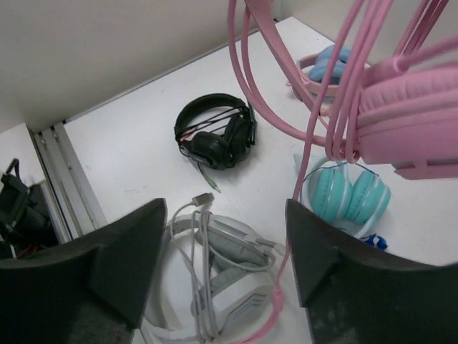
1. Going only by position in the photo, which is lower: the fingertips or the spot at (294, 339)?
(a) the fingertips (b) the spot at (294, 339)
(b) the spot at (294, 339)
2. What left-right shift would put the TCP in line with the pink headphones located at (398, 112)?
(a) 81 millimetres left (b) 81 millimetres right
(b) 81 millimetres right
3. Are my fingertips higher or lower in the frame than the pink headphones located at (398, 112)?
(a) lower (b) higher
(a) lower
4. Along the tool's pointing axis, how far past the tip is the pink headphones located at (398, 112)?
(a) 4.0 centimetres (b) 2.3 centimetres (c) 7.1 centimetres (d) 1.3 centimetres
(b) 2.3 centimetres
